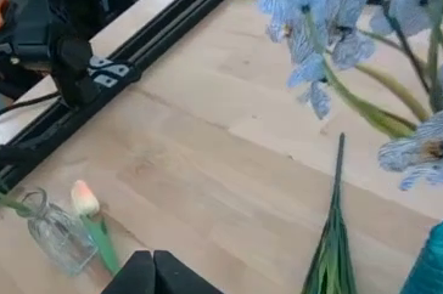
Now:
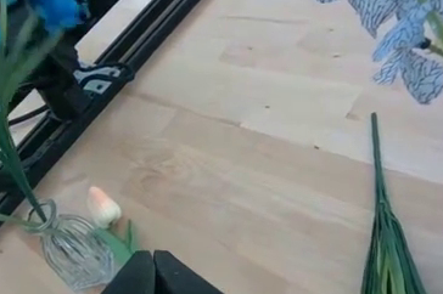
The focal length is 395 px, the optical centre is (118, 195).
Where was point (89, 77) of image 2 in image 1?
[99, 71]
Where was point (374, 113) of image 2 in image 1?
[343, 133]
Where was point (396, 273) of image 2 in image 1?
[331, 265]
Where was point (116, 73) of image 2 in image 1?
[124, 70]
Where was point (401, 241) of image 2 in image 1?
[343, 240]
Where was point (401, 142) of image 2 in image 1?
[359, 160]
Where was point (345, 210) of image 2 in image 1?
[303, 212]
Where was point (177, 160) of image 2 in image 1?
[168, 155]
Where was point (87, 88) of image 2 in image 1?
[97, 80]
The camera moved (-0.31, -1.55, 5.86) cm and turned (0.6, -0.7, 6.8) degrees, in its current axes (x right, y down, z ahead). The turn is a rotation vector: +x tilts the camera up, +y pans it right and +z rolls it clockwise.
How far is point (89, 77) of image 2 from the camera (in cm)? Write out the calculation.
Same point in image 1: (99, 71)
Lens distortion: small
Without the rotation = (99, 71) rotated by (-0.6, 0.7, -6.8) degrees = (90, 78)
Shift in x = 90 - 89 = 1 px, too small to triangulate
Depth by eye ≈ 56.1 cm
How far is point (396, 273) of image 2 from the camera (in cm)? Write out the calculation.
Same point in image 1: (331, 265)
Lens distortion: small
Without the rotation = (331, 265) rotated by (-0.6, 0.7, -6.8) degrees = (345, 244)
Shift in x = 345 - 396 = -51 px
Pixels from centre = 345 - 118 = 227 px
Depth = (focal length * move right - pixels from centre * move ahead) / shift = (395 * (-0.31) - 227 * 5.86) / (-51) = (-122.45 - 1330.22) / (-51) = -1452.67 / (-51) = 28.5 cm
